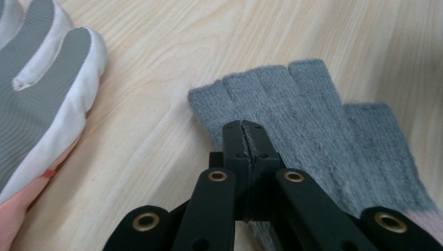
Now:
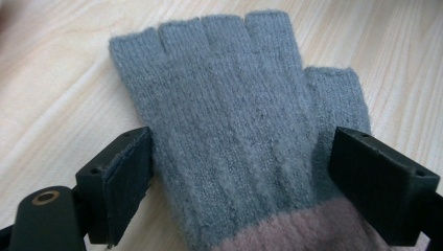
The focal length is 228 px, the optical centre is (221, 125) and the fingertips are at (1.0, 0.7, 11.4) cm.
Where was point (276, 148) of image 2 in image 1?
[335, 174]
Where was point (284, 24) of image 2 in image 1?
[322, 70]
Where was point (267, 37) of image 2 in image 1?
[310, 82]
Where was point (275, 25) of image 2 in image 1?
[314, 71]
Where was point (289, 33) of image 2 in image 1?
[327, 77]
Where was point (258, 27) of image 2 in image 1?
[301, 74]
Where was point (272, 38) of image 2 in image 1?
[313, 82]
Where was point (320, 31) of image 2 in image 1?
[347, 72]
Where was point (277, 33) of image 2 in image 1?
[317, 78]
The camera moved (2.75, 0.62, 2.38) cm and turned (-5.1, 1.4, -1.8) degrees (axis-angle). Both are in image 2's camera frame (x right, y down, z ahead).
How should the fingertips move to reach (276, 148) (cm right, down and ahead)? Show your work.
In image 1: (335, 174)
Lens distortion: small
With the camera's turn undone = (335, 174) rotated by (5.1, -1.4, 1.8) degrees = (325, 156)
Shift in x = 325 − 276 = 49 px
Pixels from centre = 325 − 221 = 104 px
Depth = (focal length × move right − pixels from centre × move ahead) ÷ shift = (228 × 2.75 − 104 × 2.38) ÷ 49 = (627 − 247.52) ÷ 49 = 379.48 ÷ 49 = 7.7 cm
Right of the camera = (x − centre x) × depth ÷ focal length = (276 − 221) × 7.7 ÷ 228 = 1.9 cm
Down from the camera = (y − centre y) × depth ÷ focal length = (148 − 125) × 7.7 ÷ 228 = 0.8 cm
From the fingertips = (right, down, depth) − fingertips = (1.9, 0.8, 7.7) − (1.0, 0.7, 11.4) = (0.9, 0.1, -3.7) cm
Between the fingers? maybe
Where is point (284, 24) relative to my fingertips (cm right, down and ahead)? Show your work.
In image 1: (322, 70)
Lens distortion: small
With the camera's turn undone = (322, 70) rotated by (5.1, -1.4, 1.8) degrees = (320, 52)
Shift in x = 320 − 284 = 36 px
Pixels from centre = 320 − 221 = 99 px
Depth = (focal length × move right − pixels from centre × move ahead) ÷ shift = (228 × 2.75 − 99 × 2.38) ÷ 36 = (627 − 235.62) ÷ 36 = 391.38 ÷ 36 = 10.9 cm
Right of the camera = (x − centre x) × depth ÷ focal length = (284 − 221) × 10.9 ÷ 228 = 3.0 cm
Down from the camera = (y − centre y) × depth ÷ focal length = (24 − 125) × 10.9 ÷ 228 = -4.8 cm
From the fingertips = (right, down, depth) − fingertips = (3.0, -4.8, 10.9) − (1.0, 0.7, 11.4) = (2.0, -5.5, -0.5) cm
Between the fingers? no
